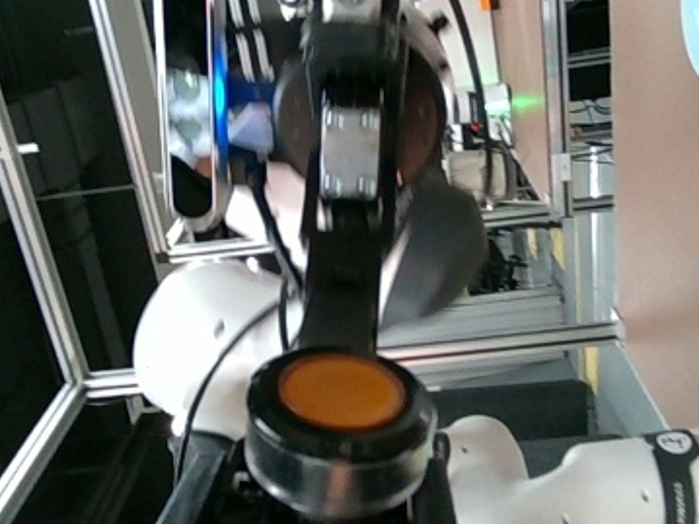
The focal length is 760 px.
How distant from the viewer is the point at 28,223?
152.8 centimetres

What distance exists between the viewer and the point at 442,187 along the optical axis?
0.393m

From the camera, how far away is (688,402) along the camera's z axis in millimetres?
1166

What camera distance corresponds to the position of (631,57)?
1.243 meters

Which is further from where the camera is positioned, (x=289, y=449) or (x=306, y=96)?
(x=306, y=96)

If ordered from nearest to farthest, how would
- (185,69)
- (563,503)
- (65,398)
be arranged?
(185,69) < (563,503) < (65,398)

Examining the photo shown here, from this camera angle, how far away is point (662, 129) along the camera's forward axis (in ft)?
3.712

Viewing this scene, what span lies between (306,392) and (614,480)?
2.606ft

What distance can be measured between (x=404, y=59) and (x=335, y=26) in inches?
1.12

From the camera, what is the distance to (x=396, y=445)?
5.19 inches

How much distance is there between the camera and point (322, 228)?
0.911 feet

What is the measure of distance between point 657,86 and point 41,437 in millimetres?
1376

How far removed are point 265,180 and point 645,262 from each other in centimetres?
112.6

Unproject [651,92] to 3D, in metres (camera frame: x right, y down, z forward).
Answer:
(0.477, -0.268, 1.163)

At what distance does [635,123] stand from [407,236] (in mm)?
1016

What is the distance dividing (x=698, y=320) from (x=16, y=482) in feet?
4.278

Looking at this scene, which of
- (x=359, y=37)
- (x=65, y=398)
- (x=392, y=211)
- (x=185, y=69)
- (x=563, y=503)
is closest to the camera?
(x=359, y=37)

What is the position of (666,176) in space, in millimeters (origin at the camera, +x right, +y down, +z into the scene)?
(489, -132, 1138)

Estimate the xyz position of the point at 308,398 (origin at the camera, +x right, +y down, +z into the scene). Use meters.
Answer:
(-0.007, 0.025, 0.141)

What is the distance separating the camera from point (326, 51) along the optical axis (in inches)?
10.16

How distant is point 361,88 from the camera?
265 mm

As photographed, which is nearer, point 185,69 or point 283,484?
point 283,484
